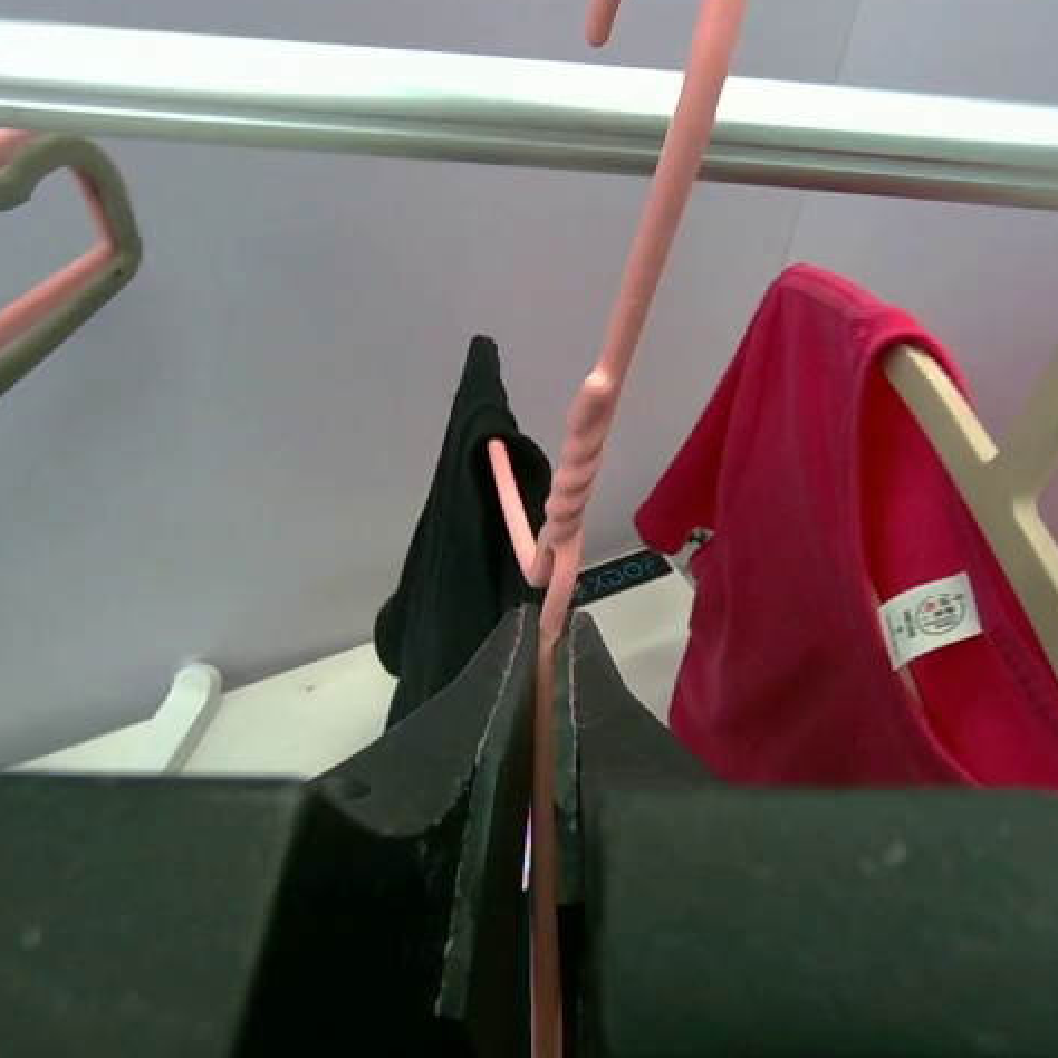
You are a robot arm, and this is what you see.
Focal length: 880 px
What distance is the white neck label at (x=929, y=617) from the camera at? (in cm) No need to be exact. approx. 28 cm
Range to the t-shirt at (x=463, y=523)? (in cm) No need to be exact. approx. 20 cm
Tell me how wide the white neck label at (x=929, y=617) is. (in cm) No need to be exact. approx. 2 cm
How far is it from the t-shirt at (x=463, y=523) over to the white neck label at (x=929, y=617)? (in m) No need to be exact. approx. 0.16 m
